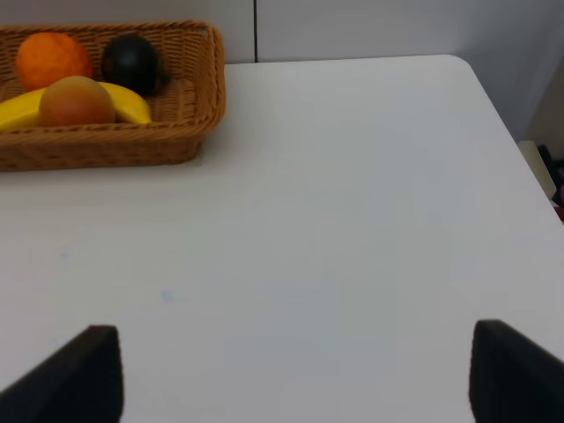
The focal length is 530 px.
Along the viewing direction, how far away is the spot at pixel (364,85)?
Estimated at 61.9 cm.
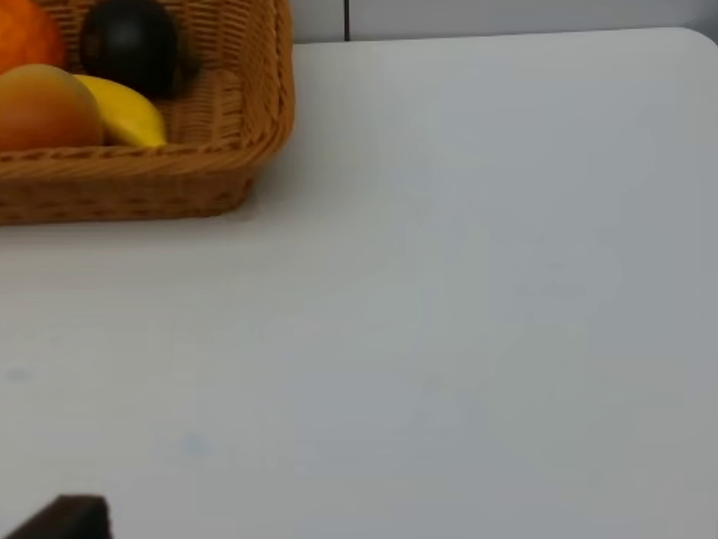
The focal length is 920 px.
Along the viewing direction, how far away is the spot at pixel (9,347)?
Estimated at 46.6 cm.
